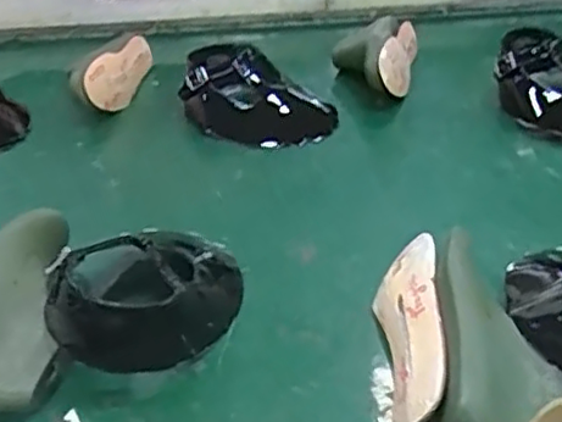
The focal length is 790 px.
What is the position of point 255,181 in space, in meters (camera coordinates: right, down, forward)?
(-0.024, -0.028, 0.746)

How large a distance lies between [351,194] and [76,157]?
1.002 ft

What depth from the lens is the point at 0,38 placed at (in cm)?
109.7

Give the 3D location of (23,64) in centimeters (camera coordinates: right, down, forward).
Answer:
(-38.0, -21.7, 114.6)

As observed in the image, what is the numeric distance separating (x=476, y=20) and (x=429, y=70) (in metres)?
0.190

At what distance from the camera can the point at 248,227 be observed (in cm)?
67.8

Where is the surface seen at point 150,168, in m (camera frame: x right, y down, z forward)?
(-0.130, -0.042, 0.777)

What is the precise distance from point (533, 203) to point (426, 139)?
0.129m

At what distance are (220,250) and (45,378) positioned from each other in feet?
0.596

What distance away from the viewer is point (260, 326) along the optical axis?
560 mm

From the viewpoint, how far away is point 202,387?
0.522 metres

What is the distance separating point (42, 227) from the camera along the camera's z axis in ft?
1.955

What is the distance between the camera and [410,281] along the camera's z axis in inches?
20.79

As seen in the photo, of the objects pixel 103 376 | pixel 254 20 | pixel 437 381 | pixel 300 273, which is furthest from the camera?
pixel 254 20

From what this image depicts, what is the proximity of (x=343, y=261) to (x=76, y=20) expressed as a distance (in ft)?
2.072

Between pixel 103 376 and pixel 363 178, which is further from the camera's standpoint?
pixel 363 178

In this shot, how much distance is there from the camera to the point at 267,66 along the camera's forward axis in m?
0.835

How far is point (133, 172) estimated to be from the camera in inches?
30.64

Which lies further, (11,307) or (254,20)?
(254,20)

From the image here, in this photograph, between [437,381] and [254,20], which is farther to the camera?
[254,20]

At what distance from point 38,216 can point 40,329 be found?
111 mm

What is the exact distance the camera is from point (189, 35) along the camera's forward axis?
1.056 meters

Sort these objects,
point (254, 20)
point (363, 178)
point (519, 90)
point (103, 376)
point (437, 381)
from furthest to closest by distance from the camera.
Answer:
point (254, 20) → point (519, 90) → point (363, 178) → point (103, 376) → point (437, 381)
